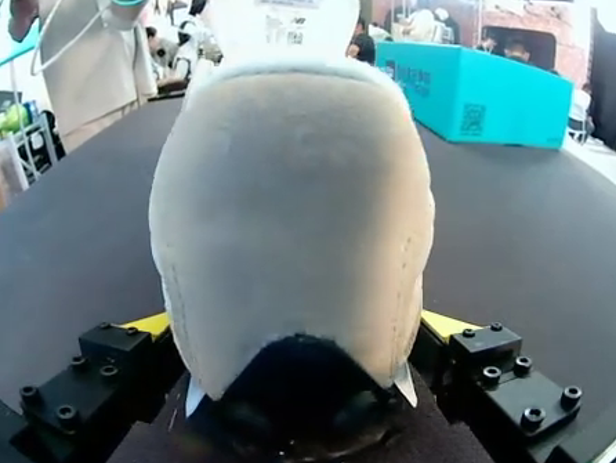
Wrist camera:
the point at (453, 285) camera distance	16.1 centimetres
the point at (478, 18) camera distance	350.2 centimetres
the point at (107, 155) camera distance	35.7 centimetres
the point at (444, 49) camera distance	32.4 centimetres
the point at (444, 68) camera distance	34.0 centimetres
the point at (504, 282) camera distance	15.8 centimetres
